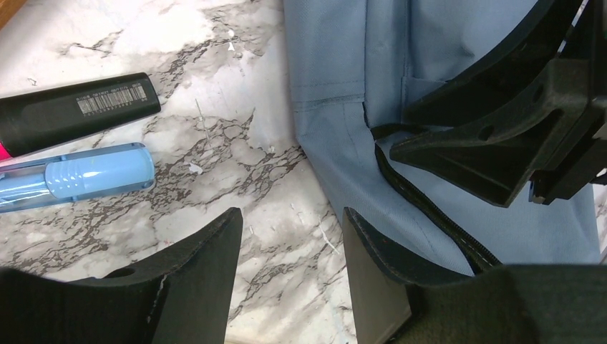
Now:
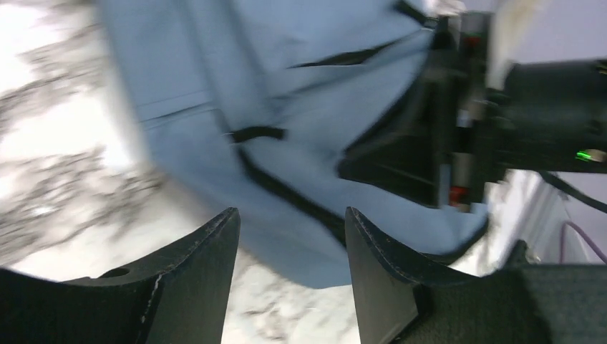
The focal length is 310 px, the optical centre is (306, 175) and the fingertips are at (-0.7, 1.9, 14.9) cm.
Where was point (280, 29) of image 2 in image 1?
[453, 36]
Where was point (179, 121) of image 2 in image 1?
[329, 107]
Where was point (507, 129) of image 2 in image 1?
out of view
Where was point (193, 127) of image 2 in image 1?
[339, 116]
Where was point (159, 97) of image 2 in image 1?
[322, 81]
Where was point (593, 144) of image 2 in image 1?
out of view
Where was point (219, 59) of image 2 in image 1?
[384, 52]
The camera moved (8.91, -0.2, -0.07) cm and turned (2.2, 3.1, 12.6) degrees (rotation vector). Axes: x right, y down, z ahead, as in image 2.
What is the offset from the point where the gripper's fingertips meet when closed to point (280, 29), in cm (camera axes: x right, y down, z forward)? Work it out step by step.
Same point in image 1: (453, 36)
Lens distortion: small
Without the rotation = (453, 36) rotated by (-2.2, -3.1, -12.6) degrees = (400, 27)
Shift in x = 400 - 280 = 120 px
Pixels from centre = 400 - 306 = 94 px
Depth = (focal length * move right - pixels from centre * move ahead) / shift = (310 * 8.91 - 94 * (-0.07)) / 120 = (2762.1 - (-6.58)) / 120 = 2768.68 / 120 = 23.1 cm
Right of the camera = (x - centre x) * depth / focal length = (280 - 306) * 23.1 / 310 = -1.9 cm
Down from the camera = (y - centre y) * depth / focal length = (29 - 175) * 23.1 / 310 = -10.9 cm
From the fingertips = (right, down, depth) - fingertips = (-1.9, -10.9, 23.1) - (-0.7, 1.9, 14.9) = (-1.2, -12.8, 8.2) cm
Between the fingers? no
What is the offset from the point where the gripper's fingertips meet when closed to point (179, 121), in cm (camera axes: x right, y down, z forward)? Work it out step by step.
Same point in image 1: (329, 107)
Lens distortion: small
Without the rotation = (329, 107) rotated by (-2.2, -3.1, -12.6) degrees = (298, 118)
Shift in x = 298 - 179 = 119 px
Pixels from centre = 298 - 306 = -8 px
Depth = (focal length * move right - pixels from centre * move ahead) / shift = (310 * 8.91 - (-8) * (-0.07)) / 119 = (2762.1 - 0.56) / 119 = 2761.54 / 119 = 23.2 cm
Right of the camera = (x - centre x) * depth / focal length = (179 - 306) * 23.2 / 310 = -9.5 cm
Down from the camera = (y - centre y) * depth / focal length = (121 - 175) * 23.2 / 310 = -4.0 cm
From the fingertips = (right, down, depth) - fingertips = (-9.5, -4.0, 23.2) - (-0.7, 1.9, 14.9) = (-8.8, -5.9, 8.3) cm
Between the fingers? no
